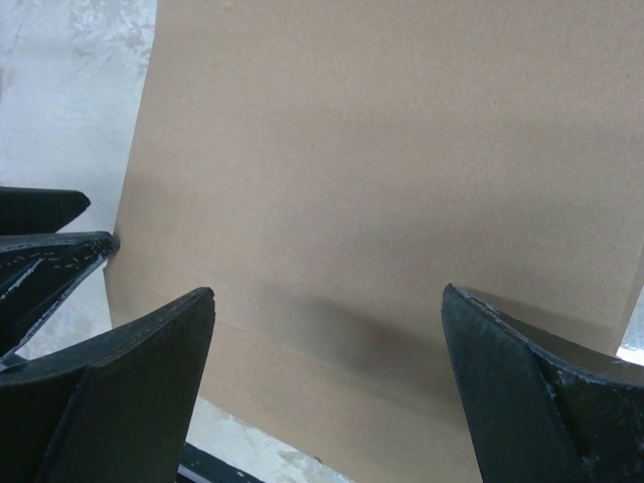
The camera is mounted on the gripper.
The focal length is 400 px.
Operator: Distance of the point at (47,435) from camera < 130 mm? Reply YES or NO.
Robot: YES.
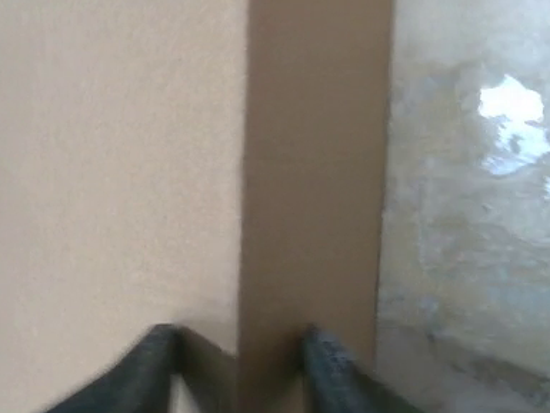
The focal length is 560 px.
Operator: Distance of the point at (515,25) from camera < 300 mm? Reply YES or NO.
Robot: YES.
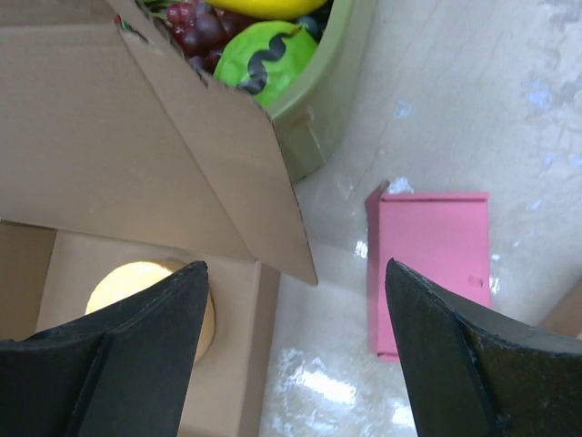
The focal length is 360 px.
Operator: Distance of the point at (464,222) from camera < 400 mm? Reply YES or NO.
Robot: YES.
